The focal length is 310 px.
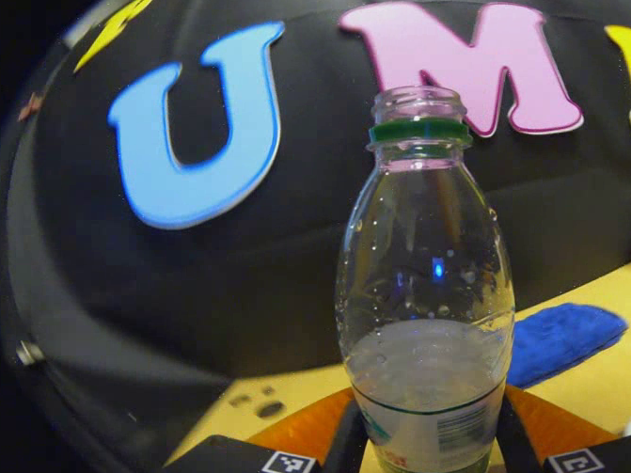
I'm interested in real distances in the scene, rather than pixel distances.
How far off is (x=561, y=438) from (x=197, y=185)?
1.565 feet

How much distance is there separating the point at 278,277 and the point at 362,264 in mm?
373

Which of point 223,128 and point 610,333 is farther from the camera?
point 223,128

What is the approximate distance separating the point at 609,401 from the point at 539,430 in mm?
219

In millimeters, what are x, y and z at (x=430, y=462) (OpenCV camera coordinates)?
(34, 101, 83)

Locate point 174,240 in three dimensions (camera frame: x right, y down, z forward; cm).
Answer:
(-24.0, 0.4, 46.6)

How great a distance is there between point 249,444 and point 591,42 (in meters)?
0.739

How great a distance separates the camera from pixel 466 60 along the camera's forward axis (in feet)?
1.111

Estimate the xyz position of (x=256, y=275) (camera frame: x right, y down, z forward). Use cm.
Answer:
(-9.3, 6.3, 45.6)

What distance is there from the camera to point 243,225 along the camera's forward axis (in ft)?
1.438

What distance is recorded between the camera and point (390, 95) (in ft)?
0.288

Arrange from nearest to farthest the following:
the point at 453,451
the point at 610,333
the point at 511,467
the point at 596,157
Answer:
1. the point at 511,467
2. the point at 453,451
3. the point at 610,333
4. the point at 596,157

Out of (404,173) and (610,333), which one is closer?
(404,173)

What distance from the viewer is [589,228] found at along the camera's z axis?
1.199 feet

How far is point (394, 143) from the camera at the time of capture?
86 millimetres

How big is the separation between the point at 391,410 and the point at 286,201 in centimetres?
36.2

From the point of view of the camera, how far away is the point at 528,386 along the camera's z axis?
0.232m

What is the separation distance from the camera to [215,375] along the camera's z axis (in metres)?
0.540

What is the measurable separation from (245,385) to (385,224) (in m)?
0.604

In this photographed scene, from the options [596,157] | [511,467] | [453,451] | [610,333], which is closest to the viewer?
[511,467]

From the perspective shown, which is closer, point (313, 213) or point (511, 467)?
point (511, 467)

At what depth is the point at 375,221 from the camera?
0.287 feet

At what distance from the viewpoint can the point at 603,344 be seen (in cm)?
21.7
